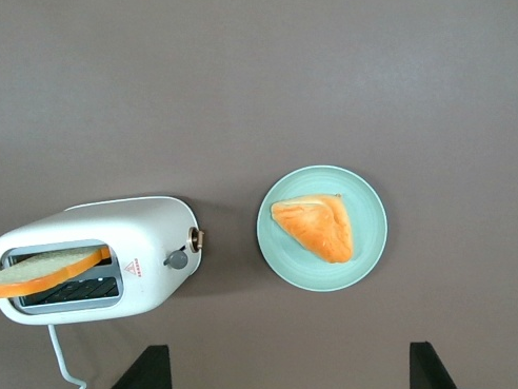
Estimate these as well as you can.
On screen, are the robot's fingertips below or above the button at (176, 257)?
Below.
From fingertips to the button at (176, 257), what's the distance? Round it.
0.39 metres.
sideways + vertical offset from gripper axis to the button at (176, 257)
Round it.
0.17 metres to the left / 0.06 metres down.
